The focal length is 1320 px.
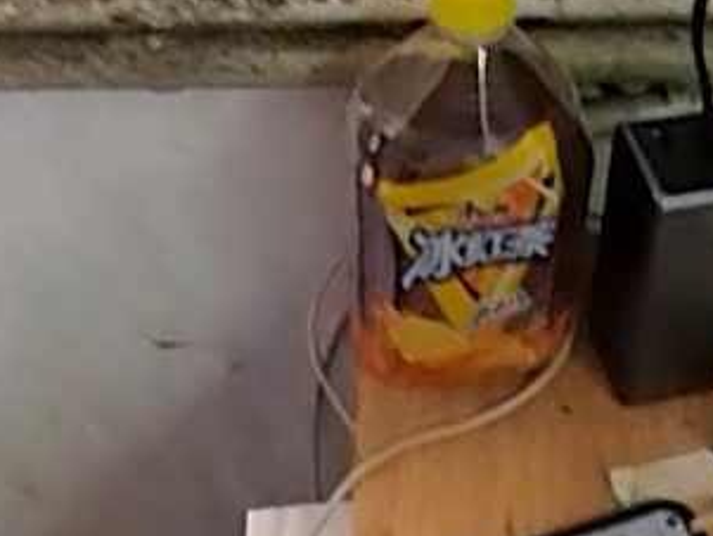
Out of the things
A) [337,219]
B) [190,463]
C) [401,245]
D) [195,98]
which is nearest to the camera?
[401,245]

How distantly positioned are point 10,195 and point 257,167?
0.405ft

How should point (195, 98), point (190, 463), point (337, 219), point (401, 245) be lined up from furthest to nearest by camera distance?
point (190, 463), point (337, 219), point (195, 98), point (401, 245)

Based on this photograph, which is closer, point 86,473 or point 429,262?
point 429,262

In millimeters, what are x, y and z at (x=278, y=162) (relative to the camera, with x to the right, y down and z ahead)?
(-42, -57, 717)

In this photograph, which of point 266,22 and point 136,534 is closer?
point 266,22

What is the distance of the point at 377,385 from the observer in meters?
0.603

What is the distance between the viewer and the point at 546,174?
50.6cm

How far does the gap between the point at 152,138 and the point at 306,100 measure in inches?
4.61

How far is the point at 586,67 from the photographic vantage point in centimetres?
58.3

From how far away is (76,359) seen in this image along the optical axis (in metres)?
0.798

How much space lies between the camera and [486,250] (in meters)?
0.528

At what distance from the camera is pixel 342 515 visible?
60.9 cm

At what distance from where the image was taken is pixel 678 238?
53.8 cm

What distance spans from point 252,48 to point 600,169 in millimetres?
185

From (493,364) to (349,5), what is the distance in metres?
0.168

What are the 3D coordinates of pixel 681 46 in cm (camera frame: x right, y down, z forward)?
(14.4, -9.8, 57.3)

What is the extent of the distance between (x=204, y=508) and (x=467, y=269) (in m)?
0.441

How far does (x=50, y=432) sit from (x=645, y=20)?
1.579 ft

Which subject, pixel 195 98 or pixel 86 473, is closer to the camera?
pixel 195 98

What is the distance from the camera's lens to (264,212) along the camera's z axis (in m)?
0.723

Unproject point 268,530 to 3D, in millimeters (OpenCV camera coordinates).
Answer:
(-38, 117, 607)

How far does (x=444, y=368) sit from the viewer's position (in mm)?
589
